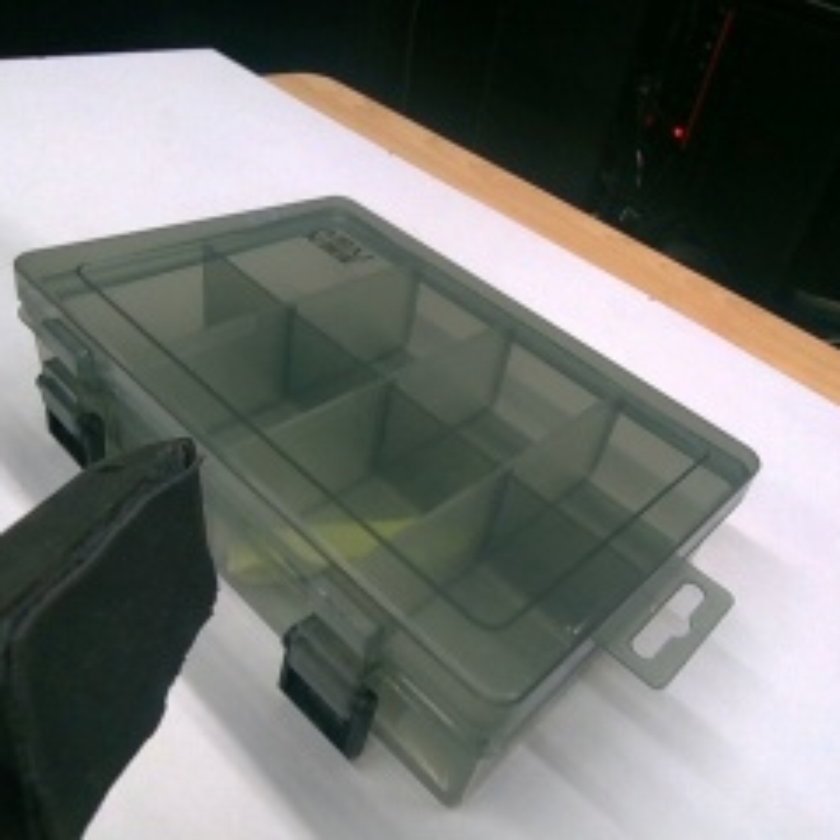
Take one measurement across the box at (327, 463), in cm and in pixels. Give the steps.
Actual span ≈ 21.3 cm
Endpoints: (17, 269), (670, 678)
Span in pixels = √((670 - 17)² + (678 - 269)²) = 771 px
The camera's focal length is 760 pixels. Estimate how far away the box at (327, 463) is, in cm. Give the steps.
Depth = focal length × actual span / span in pixels = 760 × 21.3 / 771 = 21.0 cm
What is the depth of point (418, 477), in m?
0.240
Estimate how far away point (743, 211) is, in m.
1.748
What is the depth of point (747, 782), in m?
0.202
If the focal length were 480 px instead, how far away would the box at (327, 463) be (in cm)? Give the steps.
Depth = focal length × actual span / span in pixels = 480 × 21.3 / 771 = 13.3 cm
